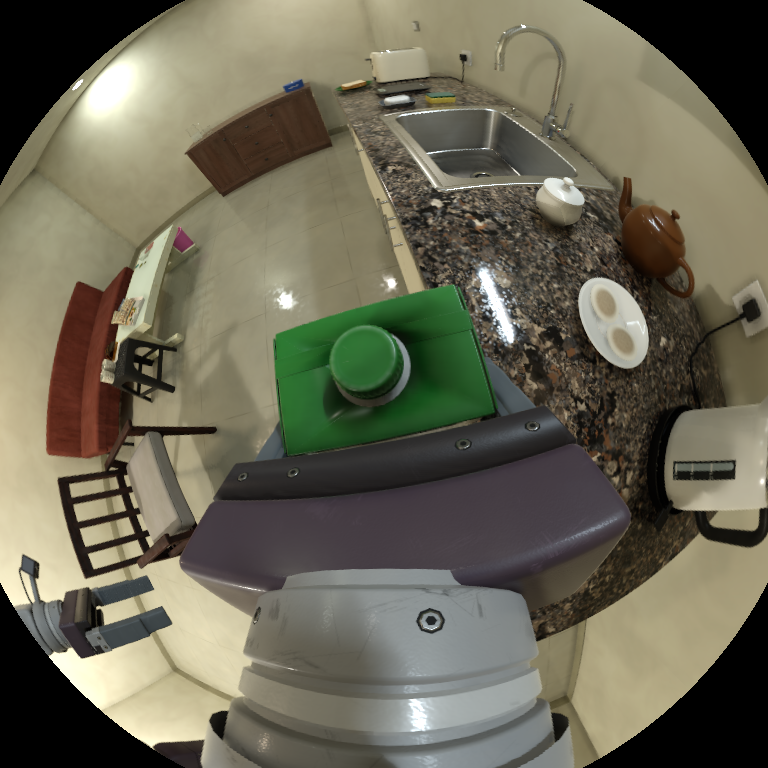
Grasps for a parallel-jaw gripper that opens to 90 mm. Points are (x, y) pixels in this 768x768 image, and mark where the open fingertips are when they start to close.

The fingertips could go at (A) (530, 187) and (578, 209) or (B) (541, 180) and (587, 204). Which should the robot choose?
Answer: B

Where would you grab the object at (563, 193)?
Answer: [[542, 179], [583, 209]]

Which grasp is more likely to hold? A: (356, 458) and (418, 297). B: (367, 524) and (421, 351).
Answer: A

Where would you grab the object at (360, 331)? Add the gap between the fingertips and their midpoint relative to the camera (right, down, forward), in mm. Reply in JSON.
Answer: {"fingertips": [[323, 406], [417, 327]], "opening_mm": 48, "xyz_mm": [-5, -7, 101]}

